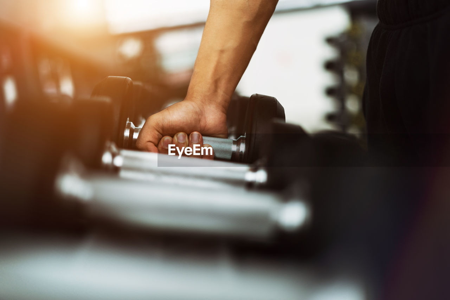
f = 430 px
Question: Compute the real length of the knurled grip near (215, 142).
Answer: 130 mm

